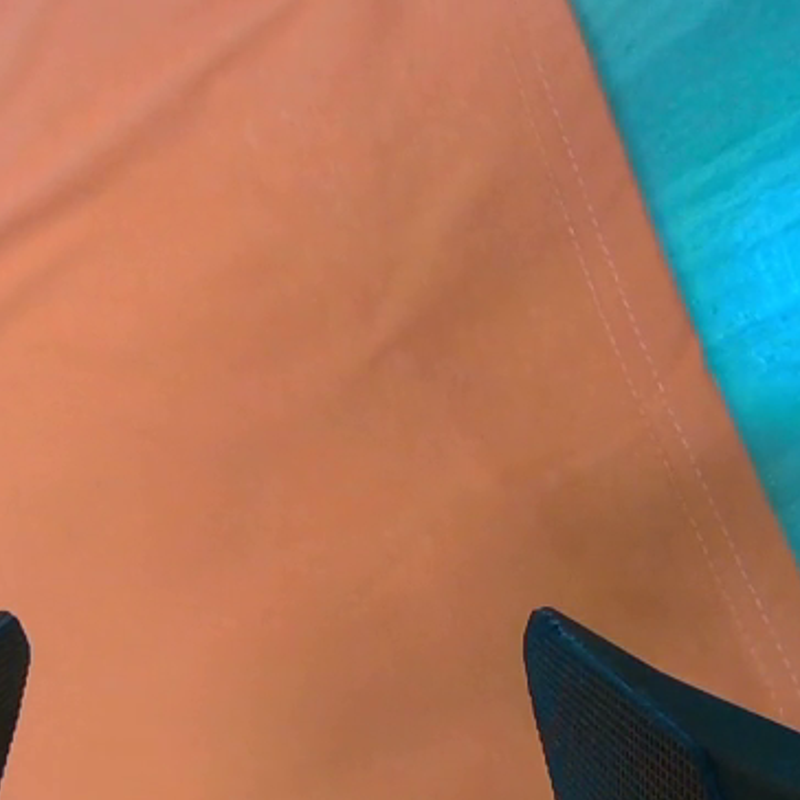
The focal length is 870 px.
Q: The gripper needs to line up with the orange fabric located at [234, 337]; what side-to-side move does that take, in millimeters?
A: 15 to the left
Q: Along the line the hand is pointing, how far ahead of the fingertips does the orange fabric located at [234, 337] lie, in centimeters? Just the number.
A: 13.7
